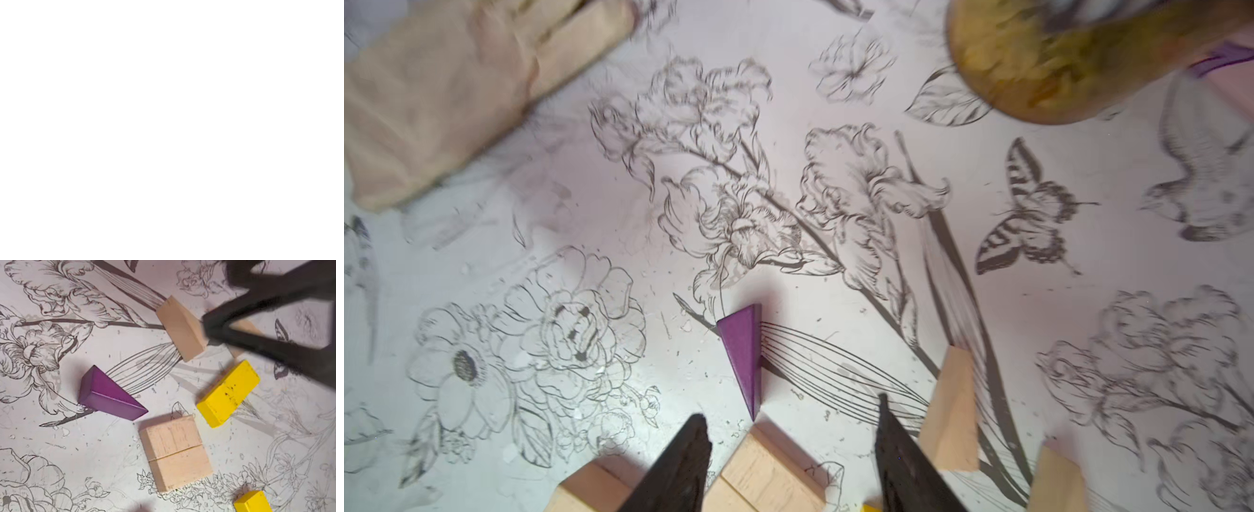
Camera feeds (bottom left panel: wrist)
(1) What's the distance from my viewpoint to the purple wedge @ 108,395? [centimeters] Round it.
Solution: 26 centimeters
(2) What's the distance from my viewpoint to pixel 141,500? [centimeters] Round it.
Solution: 28 centimeters
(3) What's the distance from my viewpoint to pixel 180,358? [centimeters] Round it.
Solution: 37 centimeters
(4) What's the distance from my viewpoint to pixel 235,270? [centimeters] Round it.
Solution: 24 centimeters
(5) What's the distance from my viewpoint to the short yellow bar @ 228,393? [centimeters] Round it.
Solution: 38 centimeters
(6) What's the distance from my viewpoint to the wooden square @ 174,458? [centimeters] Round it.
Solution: 30 centimeters
